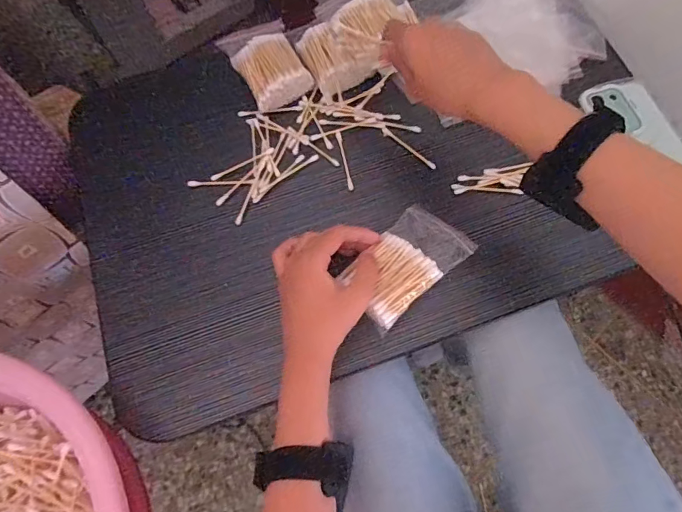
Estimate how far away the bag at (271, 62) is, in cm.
47.6
